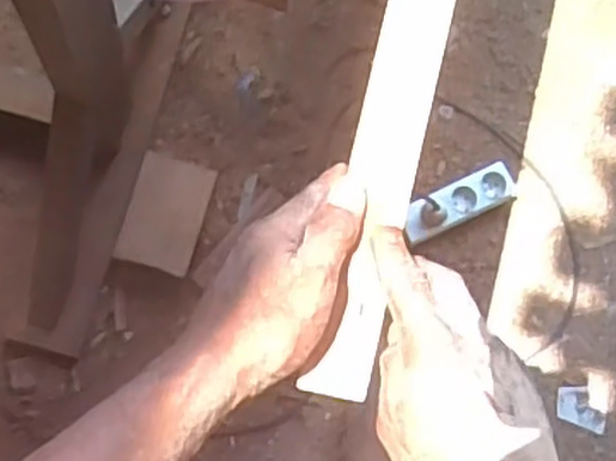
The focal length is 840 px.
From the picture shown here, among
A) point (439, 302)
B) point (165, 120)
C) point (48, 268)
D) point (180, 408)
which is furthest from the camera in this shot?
point (165, 120)

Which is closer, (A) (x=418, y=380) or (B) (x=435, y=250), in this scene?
(A) (x=418, y=380)

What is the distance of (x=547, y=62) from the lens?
1.383 m

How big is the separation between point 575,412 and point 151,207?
0.710 m

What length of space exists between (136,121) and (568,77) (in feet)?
2.280

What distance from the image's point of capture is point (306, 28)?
4.262 ft

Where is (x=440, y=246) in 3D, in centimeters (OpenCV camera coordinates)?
(20.8, 2.4, 131.8)

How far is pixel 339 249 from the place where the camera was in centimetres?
43.6

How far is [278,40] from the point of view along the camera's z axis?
1.296 m

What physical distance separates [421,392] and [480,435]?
0.032m

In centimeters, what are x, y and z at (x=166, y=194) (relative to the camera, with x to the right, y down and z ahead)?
(-20.4, -5.2, 121.5)

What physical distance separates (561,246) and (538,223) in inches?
2.00

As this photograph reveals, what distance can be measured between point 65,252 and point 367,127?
753 mm

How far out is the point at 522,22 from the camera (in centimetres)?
137.8

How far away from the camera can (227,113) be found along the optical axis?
128.2cm

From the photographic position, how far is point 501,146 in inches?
52.70

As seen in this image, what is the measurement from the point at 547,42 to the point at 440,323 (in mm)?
1101

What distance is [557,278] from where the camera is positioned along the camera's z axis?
4.350ft

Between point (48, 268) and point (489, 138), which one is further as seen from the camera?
point (489, 138)

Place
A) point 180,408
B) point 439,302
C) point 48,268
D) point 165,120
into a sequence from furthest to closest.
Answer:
point 165,120, point 48,268, point 439,302, point 180,408

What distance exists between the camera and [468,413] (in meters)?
0.381

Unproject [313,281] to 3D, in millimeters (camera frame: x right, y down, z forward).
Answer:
(3, 26, 418)

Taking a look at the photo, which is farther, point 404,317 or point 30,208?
point 30,208
